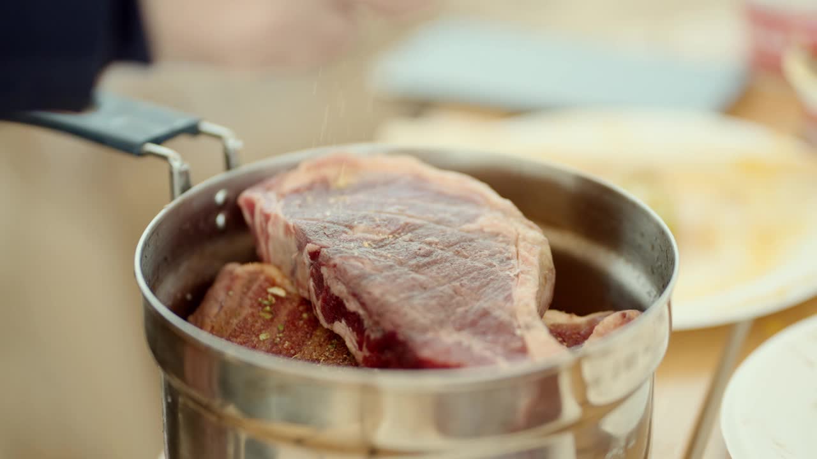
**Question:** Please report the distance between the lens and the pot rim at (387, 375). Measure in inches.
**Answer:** around 14.3 in

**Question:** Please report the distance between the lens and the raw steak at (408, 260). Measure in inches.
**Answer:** around 18.1 in

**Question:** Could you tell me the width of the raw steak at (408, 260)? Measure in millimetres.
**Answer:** around 88 mm

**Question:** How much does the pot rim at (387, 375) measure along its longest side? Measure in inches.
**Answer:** around 6.9 in

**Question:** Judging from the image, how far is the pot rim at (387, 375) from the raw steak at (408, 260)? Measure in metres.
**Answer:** around 0.103 m

